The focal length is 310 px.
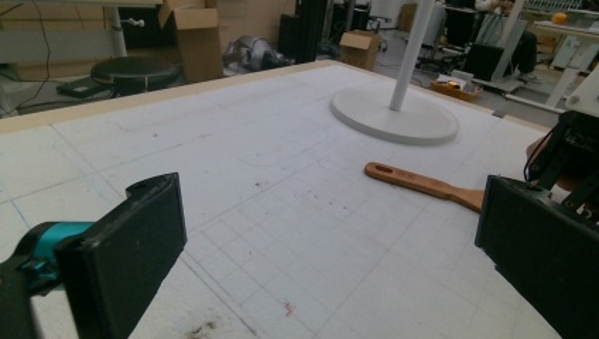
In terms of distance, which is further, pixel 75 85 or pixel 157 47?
pixel 157 47

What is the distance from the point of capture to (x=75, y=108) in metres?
0.41

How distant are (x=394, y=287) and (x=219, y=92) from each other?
41.7cm

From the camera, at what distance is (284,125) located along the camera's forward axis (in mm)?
438

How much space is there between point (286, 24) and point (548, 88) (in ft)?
10.24

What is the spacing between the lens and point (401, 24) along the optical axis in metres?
4.18

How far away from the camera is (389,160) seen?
1.270ft

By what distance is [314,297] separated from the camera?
0.21 m

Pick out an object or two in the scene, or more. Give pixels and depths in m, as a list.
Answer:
- spatula [424, 185]: 0.330 m

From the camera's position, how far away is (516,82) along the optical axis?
11.319 ft

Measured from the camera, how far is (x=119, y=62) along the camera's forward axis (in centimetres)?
118.5

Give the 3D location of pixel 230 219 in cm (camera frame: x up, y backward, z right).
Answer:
(-4.3, -26.3, -5.9)

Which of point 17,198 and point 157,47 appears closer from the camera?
point 17,198

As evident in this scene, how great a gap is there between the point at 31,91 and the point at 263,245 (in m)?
2.19

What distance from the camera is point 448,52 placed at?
3.52 m

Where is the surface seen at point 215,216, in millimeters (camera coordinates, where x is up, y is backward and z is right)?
(-41, -263, -72)

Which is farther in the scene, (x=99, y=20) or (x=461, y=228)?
(x=99, y=20)

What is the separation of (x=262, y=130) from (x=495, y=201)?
0.35m
